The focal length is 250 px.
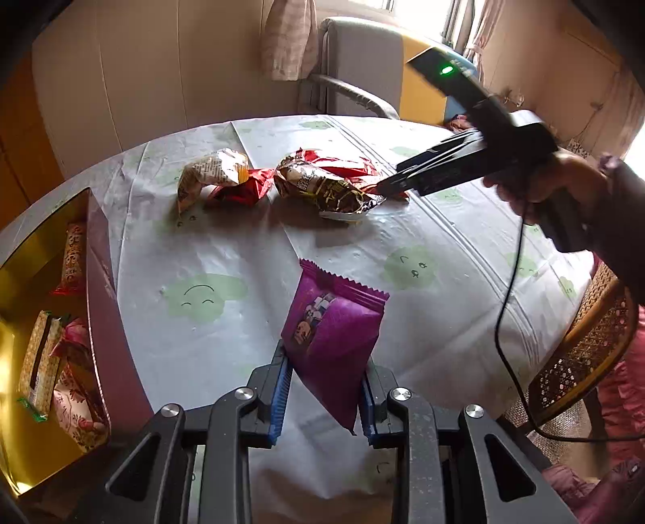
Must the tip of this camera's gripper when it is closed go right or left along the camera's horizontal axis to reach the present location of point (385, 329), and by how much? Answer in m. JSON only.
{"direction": "right", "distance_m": 0.048}

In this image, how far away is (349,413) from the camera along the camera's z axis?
9.1 cm

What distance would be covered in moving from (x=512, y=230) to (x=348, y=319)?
0.353m

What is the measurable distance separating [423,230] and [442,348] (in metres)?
0.135

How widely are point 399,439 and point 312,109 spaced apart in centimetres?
132.6

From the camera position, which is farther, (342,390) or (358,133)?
(358,133)

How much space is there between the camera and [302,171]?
0.222 metres

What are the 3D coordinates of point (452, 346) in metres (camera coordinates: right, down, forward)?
(0.105, 0.052, 0.172)

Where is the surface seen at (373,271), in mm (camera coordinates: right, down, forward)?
(45, -9, 206)

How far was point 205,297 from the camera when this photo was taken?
0.175 meters

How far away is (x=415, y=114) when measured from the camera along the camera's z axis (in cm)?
106.9

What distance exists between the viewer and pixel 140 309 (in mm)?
161

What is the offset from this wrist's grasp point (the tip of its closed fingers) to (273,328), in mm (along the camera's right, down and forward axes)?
(-33, -2, 38)

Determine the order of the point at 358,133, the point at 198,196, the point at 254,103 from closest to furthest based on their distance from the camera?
1. the point at 198,196
2. the point at 358,133
3. the point at 254,103

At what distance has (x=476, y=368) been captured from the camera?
0.162 meters

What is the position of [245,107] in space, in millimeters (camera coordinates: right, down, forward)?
(-384, -897, 1005)

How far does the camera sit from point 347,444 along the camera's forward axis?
0.421 ft

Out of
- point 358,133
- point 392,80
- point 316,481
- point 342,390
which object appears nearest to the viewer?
point 342,390

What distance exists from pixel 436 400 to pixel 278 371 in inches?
4.89

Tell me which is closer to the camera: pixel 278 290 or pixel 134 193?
pixel 278 290

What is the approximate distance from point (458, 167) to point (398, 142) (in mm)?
318

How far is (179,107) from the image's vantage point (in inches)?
33.30

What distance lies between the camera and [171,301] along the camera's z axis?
169 millimetres

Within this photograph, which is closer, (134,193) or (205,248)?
(205,248)

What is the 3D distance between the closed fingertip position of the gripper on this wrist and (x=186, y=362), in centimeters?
9.5

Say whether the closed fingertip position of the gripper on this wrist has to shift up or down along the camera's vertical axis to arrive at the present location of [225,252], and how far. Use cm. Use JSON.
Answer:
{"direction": "up", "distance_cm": 6.0}

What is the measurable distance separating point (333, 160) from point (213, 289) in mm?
212
